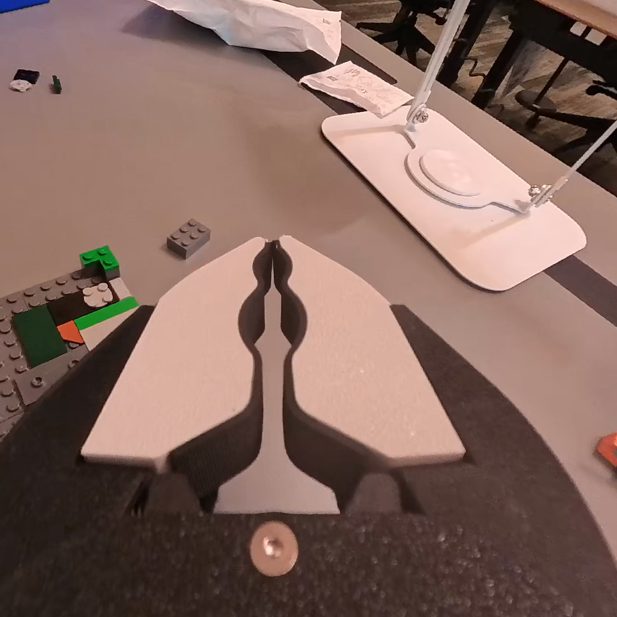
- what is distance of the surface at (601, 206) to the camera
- 16.7 in.
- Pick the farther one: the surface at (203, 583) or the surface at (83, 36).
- Farther: the surface at (83, 36)
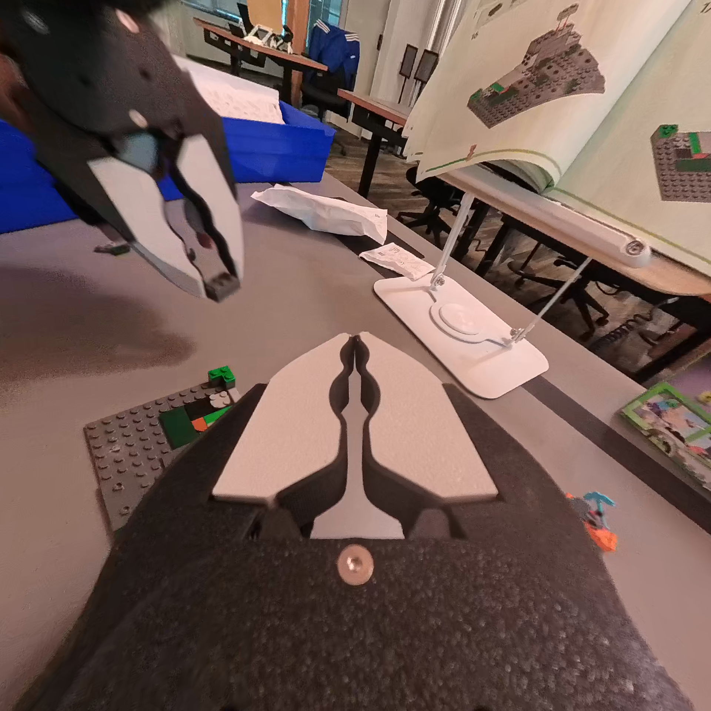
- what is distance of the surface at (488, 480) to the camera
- 2.6 in.
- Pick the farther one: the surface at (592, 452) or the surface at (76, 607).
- Farther: the surface at (592, 452)
